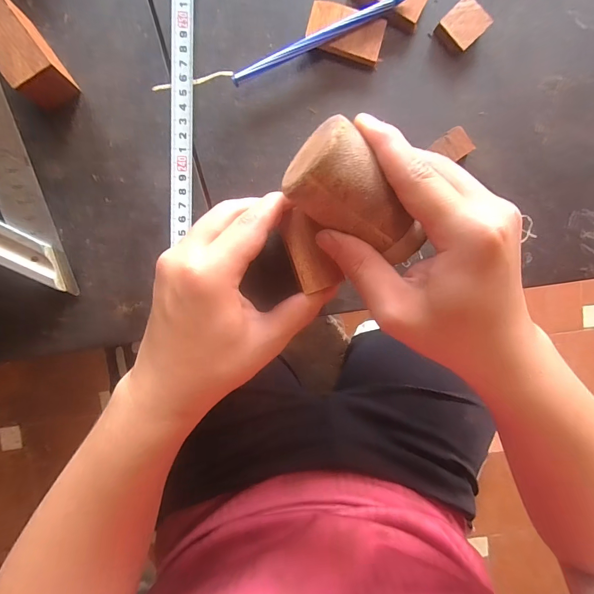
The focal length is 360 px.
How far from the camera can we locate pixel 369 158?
0.17 metres

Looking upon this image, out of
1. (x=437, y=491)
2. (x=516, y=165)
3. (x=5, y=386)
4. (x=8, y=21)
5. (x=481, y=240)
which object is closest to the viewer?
(x=481, y=240)

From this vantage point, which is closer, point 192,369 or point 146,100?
point 192,369

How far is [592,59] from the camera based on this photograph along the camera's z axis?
272 mm

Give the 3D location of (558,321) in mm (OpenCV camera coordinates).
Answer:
(908, 84, 1209)

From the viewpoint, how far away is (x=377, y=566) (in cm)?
28.3

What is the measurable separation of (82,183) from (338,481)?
351mm

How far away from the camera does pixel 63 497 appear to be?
0.22 m

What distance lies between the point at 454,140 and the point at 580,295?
50.22 inches

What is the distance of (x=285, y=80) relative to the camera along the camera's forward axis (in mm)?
262

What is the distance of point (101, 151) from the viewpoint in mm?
258

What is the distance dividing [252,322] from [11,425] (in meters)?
1.33

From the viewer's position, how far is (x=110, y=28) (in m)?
0.25

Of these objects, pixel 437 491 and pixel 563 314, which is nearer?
pixel 437 491

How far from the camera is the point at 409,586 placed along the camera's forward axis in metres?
0.26

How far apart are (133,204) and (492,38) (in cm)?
29.9

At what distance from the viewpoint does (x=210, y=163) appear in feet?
0.86

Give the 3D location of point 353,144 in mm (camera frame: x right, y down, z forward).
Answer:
(27, -73, 169)

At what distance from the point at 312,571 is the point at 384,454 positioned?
0.583 ft

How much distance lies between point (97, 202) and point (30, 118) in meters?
0.07

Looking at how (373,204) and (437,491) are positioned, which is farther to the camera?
(437,491)

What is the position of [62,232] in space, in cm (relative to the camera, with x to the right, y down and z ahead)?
(-16.7, -4.7, 25.9)

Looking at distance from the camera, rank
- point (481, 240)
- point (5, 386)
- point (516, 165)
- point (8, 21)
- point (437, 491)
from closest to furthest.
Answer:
point (481, 240), point (8, 21), point (516, 165), point (437, 491), point (5, 386)
